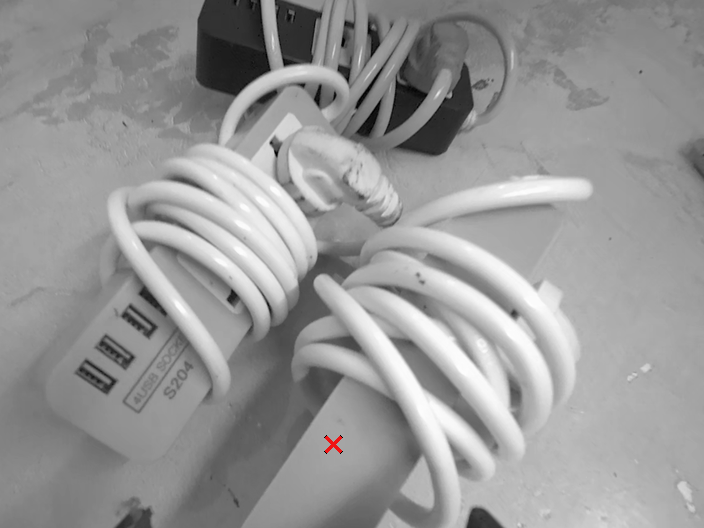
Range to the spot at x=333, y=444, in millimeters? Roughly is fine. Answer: roughly 120 mm
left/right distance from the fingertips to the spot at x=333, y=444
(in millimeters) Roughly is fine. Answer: right: 7 mm
